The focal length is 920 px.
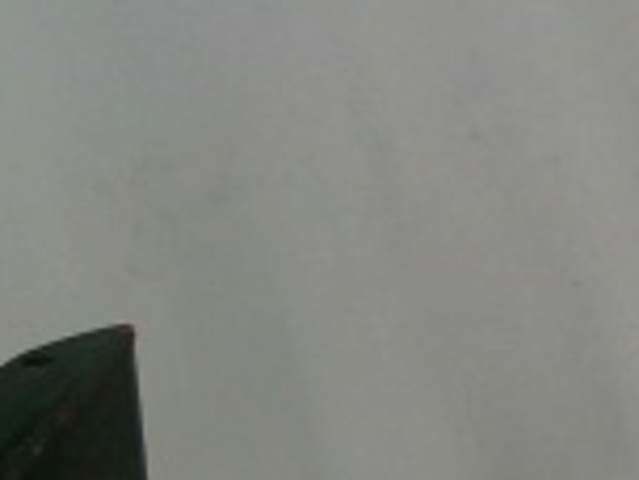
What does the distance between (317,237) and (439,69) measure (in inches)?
1.76

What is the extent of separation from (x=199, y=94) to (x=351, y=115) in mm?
34

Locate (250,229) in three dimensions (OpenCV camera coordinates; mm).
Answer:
(-14, -2, 205)

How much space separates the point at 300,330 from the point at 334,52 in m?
0.06

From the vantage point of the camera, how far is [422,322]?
19.7 centimetres

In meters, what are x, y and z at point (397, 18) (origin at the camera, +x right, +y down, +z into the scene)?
(0.017, -0.047, 0.201)

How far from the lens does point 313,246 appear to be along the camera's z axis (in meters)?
0.20

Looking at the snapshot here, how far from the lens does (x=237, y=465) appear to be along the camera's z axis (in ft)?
0.67

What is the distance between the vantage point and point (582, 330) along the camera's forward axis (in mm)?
190

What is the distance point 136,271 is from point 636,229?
0.11 metres

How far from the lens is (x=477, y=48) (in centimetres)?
19.7

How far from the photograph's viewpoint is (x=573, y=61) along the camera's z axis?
0.19 metres

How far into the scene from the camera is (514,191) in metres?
0.19

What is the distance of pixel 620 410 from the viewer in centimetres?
18.8

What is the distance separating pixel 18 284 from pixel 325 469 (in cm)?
8.1

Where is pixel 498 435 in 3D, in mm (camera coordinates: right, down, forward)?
(39, 42, 193)

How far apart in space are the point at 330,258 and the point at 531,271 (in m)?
0.04

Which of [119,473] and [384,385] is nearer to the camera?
[119,473]

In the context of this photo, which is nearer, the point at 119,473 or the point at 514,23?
the point at 119,473

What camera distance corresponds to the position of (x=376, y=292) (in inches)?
7.84
